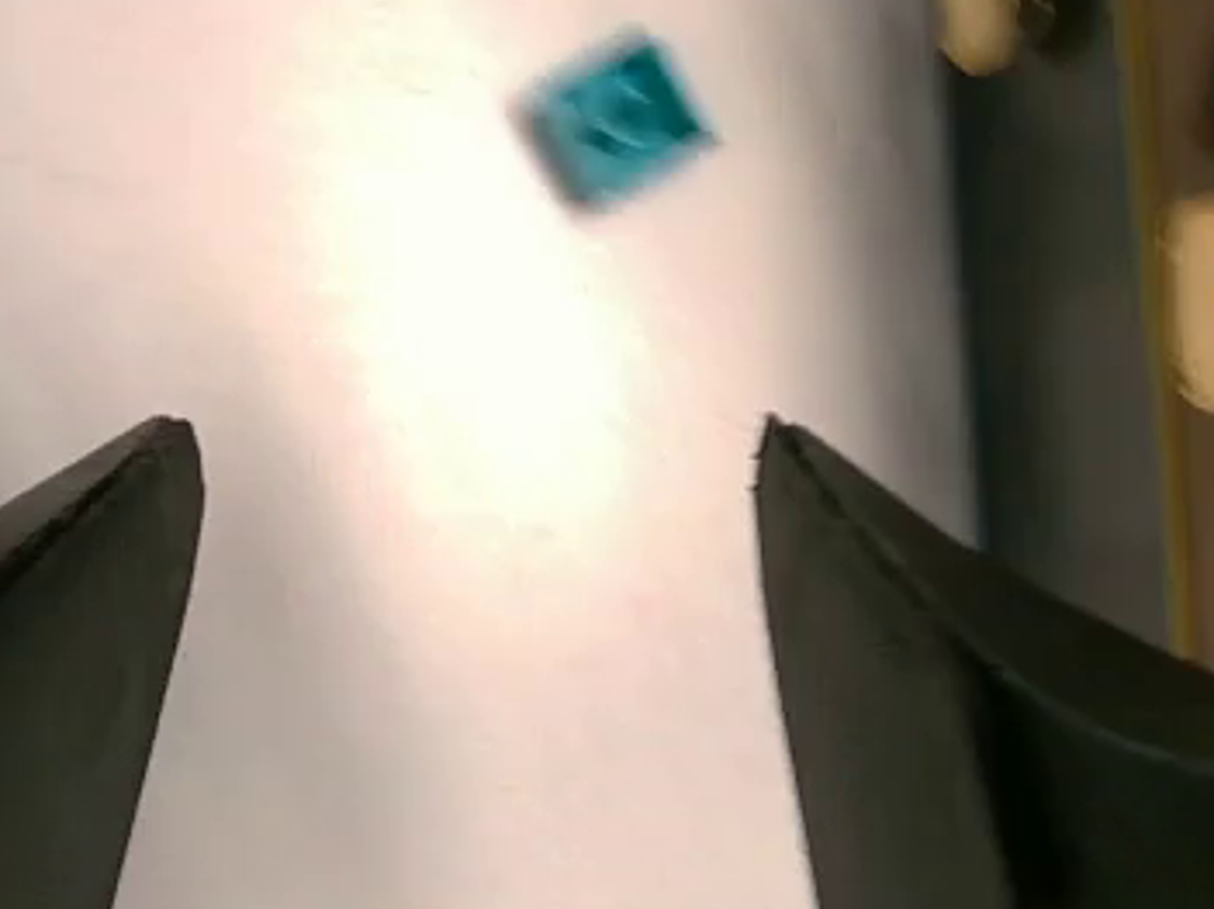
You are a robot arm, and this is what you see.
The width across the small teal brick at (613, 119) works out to four centimetres.
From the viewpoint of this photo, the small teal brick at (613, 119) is thirty-three centimetres away.
